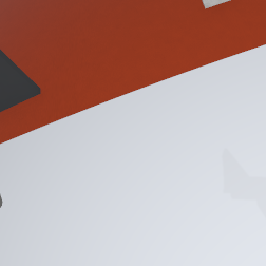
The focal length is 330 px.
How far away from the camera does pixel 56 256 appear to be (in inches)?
12.66

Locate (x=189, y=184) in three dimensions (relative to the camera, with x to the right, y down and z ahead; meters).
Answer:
(0.052, 0.048, 0.300)

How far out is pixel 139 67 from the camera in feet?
5.153

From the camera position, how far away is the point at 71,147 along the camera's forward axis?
1.233 feet

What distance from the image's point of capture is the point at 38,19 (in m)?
2.156

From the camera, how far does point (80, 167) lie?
1.175 ft

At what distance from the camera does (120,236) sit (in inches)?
12.01

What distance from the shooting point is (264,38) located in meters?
1.361

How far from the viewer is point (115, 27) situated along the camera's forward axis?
1.777m

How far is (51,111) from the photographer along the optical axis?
1680 mm
